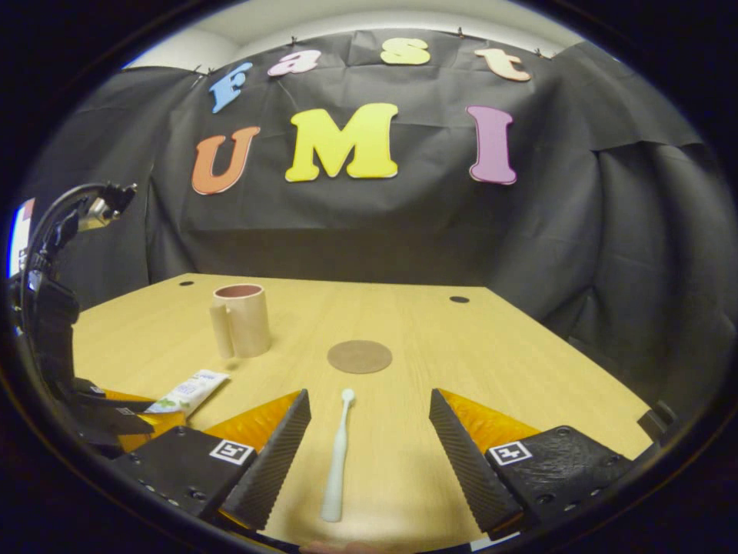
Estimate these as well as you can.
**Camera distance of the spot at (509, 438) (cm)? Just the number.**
7

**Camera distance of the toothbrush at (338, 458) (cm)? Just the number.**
14

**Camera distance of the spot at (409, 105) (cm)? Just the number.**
61

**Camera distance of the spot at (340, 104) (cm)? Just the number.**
64

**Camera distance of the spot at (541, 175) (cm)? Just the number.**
57

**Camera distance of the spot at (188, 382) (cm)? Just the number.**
20

